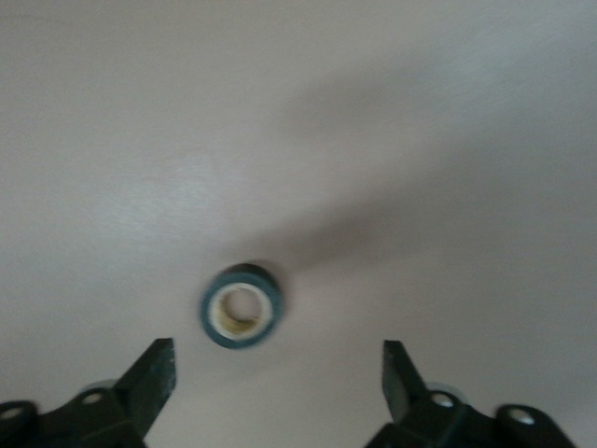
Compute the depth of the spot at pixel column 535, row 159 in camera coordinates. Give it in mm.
Approximately 226 millimetres.
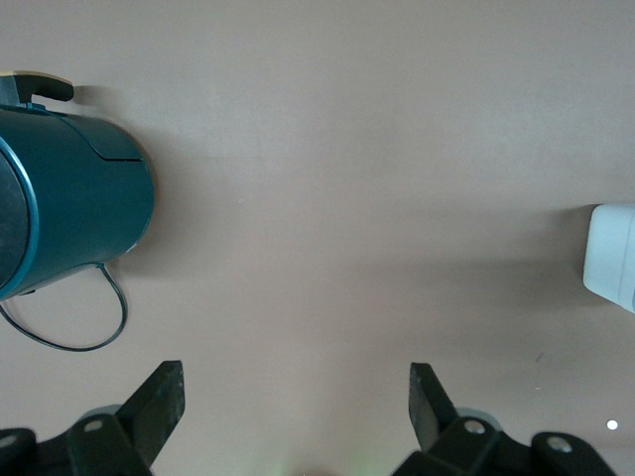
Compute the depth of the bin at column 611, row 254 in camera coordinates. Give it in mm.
Approximately 545 millimetres.
